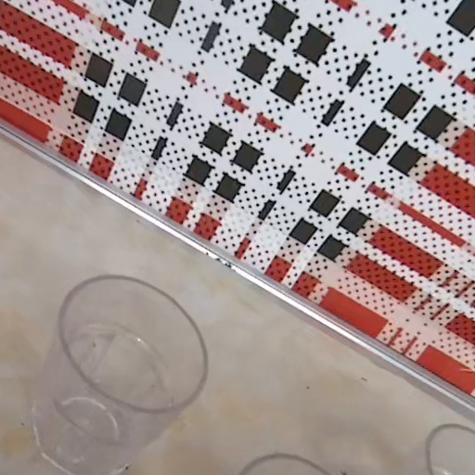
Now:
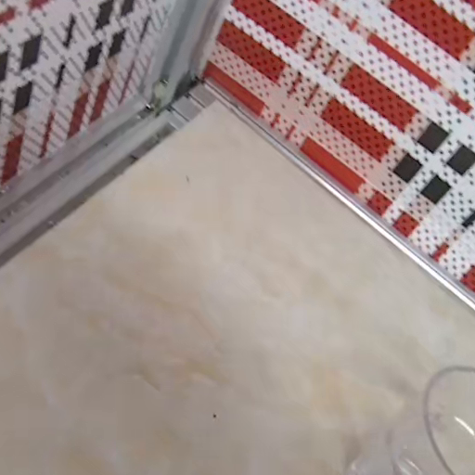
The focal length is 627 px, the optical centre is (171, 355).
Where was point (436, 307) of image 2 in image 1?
[135, 241]
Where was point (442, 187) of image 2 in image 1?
[123, 122]
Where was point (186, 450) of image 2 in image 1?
out of view
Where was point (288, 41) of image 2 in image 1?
out of view
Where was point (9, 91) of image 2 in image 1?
out of view
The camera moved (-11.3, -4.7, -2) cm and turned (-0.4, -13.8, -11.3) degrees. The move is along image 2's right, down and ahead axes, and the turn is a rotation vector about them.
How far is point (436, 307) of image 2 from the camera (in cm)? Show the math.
Match in image 1: (135, 241)
Lens distortion: small, but non-square pixels can throw off triangulation
Estimated depth: about 52.7 cm
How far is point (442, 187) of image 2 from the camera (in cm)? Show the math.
Match in image 1: (123, 122)
Lens distortion: small, but non-square pixels can throw off triangulation
Estimated depth: about 55.3 cm
